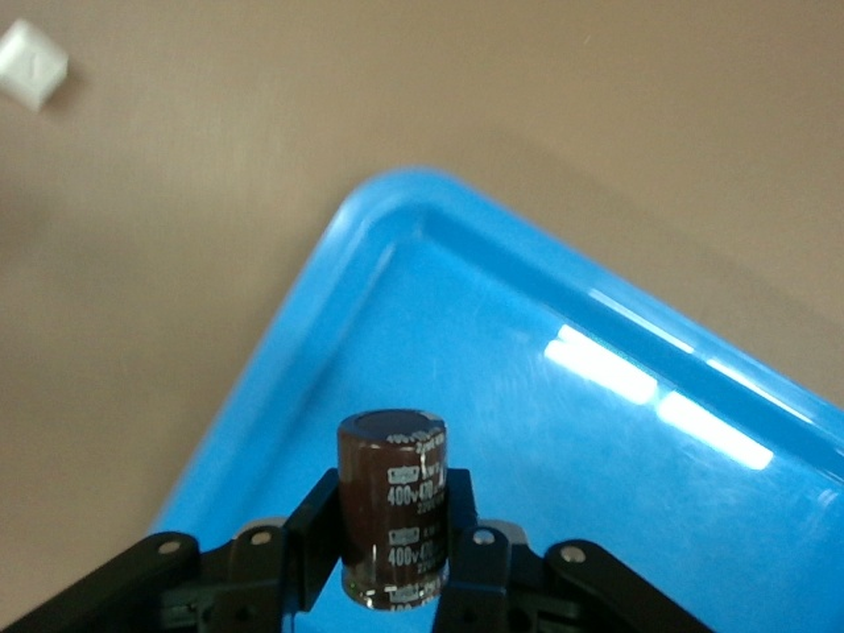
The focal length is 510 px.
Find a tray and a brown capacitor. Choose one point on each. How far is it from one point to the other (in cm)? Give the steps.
Tray: pixel (290, 344), depth ≈ 21.5 cm
Brown capacitor: pixel (392, 505), depth ≈ 12.4 cm
Difference in the image plane ≈ 6.0 cm
Depth difference = 21.5 - 12.4 = 9.1 cm
Distance = √(difference in the image plane² + depth difference²) = √(6.0² + 9.1²) = 10.9 cm
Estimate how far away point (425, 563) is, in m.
0.129
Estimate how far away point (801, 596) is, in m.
0.243
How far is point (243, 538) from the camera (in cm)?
11.5
